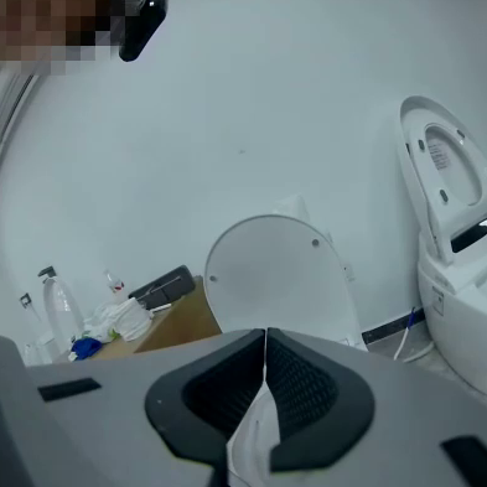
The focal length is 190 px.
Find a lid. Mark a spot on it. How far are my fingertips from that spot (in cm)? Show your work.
Where the fingertips would meet: pixel (258, 325), depth ≈ 10.7 cm
Lid: pixel (278, 278), depth ≈ 45.6 cm
Ahead = object depth - fingertip depth = 45.6 - 10.7 = 34.9 cm
Right of the fingertips ≈ 2.6 cm
Down from the fingertips ≈ 4.8 cm
Distance = √(ahead² + right² + down²) = √(34.9² + 2.6² + 4.8²) = 35.3 cm
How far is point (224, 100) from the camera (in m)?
0.625
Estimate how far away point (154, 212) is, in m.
0.735
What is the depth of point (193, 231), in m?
0.741
